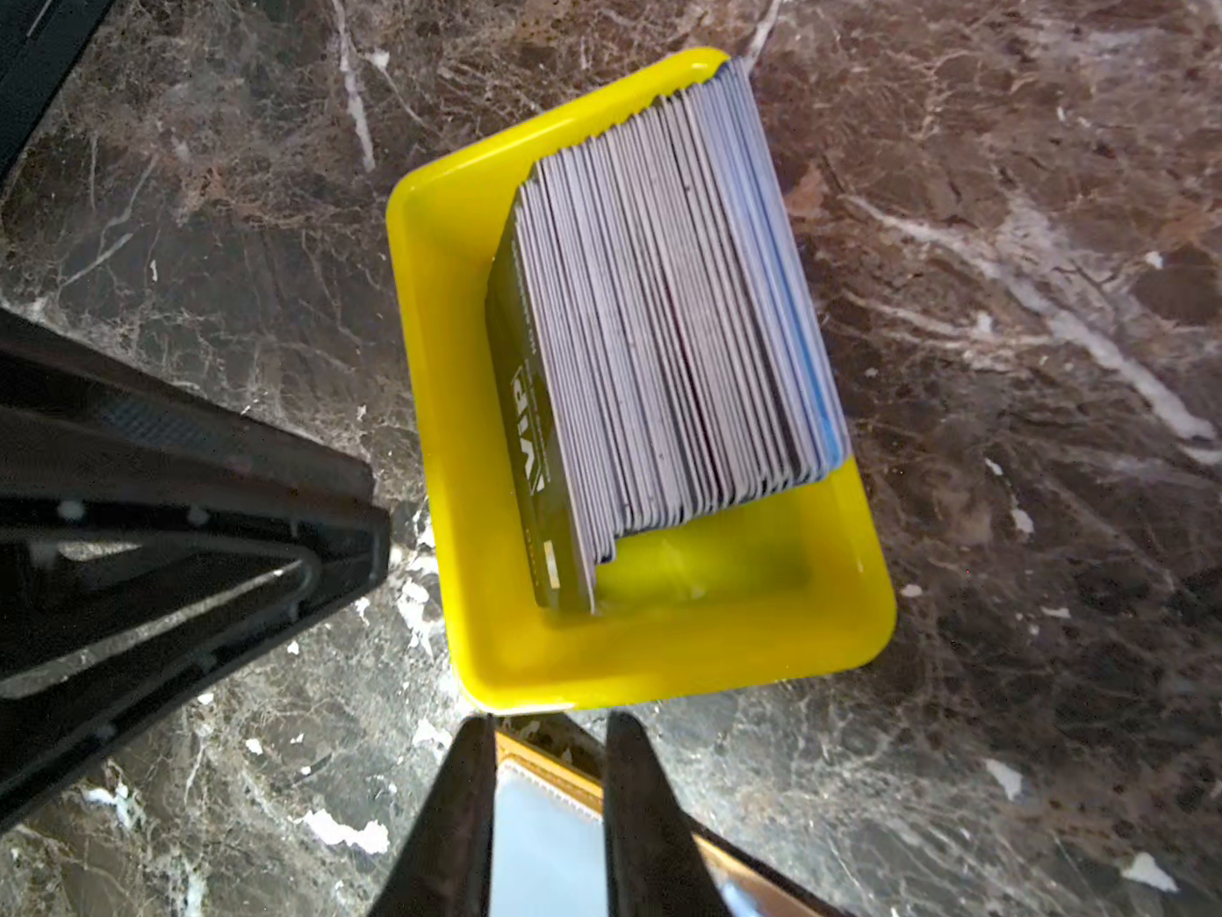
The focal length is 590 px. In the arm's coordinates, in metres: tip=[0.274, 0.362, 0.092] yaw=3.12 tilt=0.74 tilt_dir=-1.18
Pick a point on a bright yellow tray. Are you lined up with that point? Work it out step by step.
Bright yellow tray: pixel (752, 596)
Going straight down, the gripper lands at: (604, 687)
Gap right in the picture ≈ 0.033 m
Gap up in the picture ≈ 0.017 m
Picture right, in the arm's axes = (cos(yaw), sin(yaw)) = (cos(3.12), sin(3.12)) = (-1.000, 0.022)
Picture up, in the arm's axes = (-sin(yaw), cos(yaw)) = (-0.022, -1.000)
Move = gap right × picture right + gap up × picture up = 0.033 × (-1.000, 0.022) + 0.017 × (-0.022, -1.000) = (-0.033, -0.016) m
Goal = tip + move = (0.274, 0.362) + (-0.033, -0.016) = (0.241, 0.346) m
Length of the move = √((-0.033)² + (-0.016)²) = 0.037 m
Lined up (within 0.02 m)? 0.037 ≥ 0.02, so no
